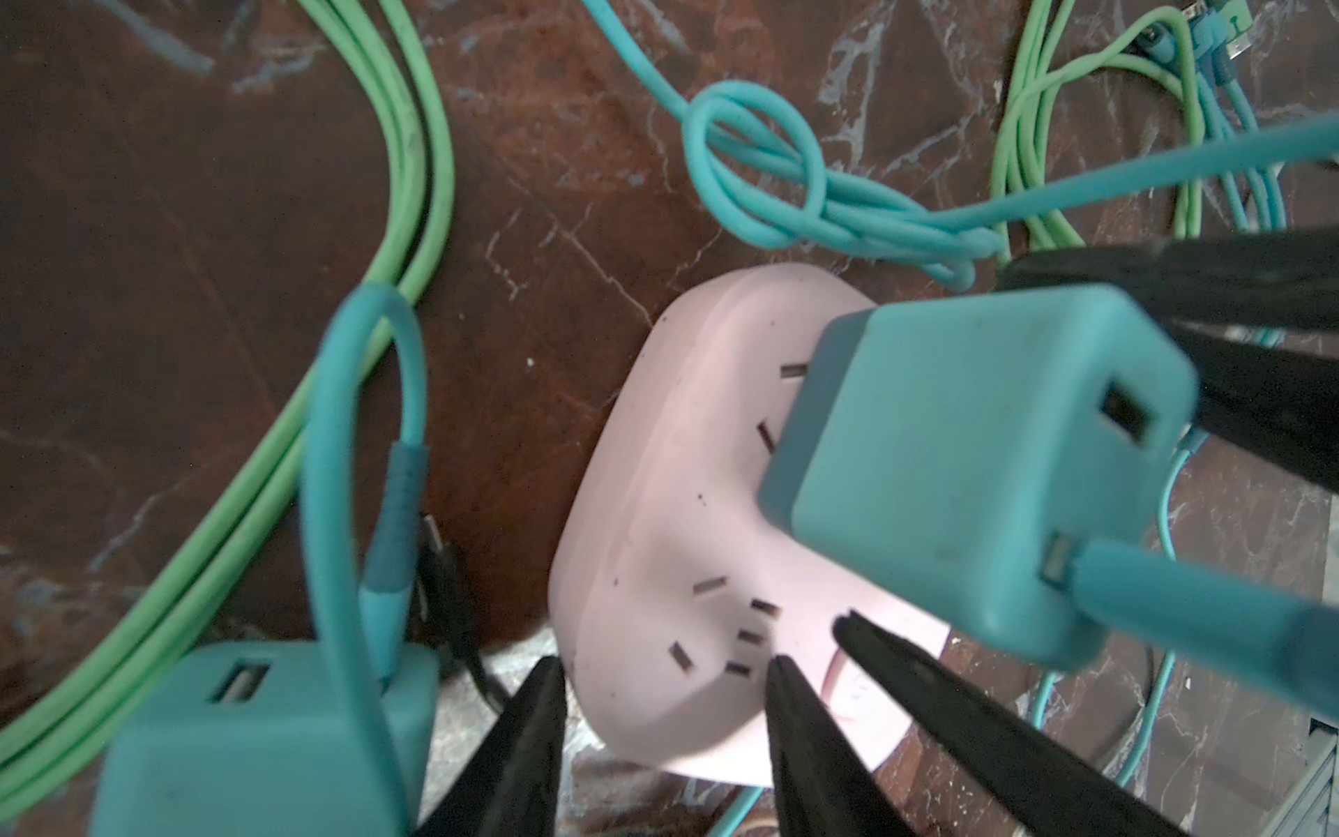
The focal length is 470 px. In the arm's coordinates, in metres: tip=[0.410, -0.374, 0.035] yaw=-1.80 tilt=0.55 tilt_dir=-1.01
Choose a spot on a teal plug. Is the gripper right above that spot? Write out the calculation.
Teal plug: pixel (987, 420)
Spot straight below the gripper: (662, 687)
Gap right in the picture ≈ 0.020 m
Gap up in the picture ≈ 0.054 m
Picture right, in the arm's axes = (cos(yaw), sin(yaw)) = (cos(-1.80), sin(-1.80)) = (-0.227, -0.974)
Picture up, in the arm's axes = (-sin(yaw), cos(yaw)) = (0.974, -0.227)
Move = gap right × picture right + gap up × picture up = 0.020 × (-0.227, -0.974) + 0.054 × (0.974, -0.227) = (0.048, -0.032) m
New position = tip + move = (0.410, -0.374) + (0.048, -0.032) = (0.458, -0.406) m
Distance to move = √(0.048² + (-0.032)²) = 0.058 m
Lined up (within 0.02 m)? 0.058 ≥ 0.02, so no
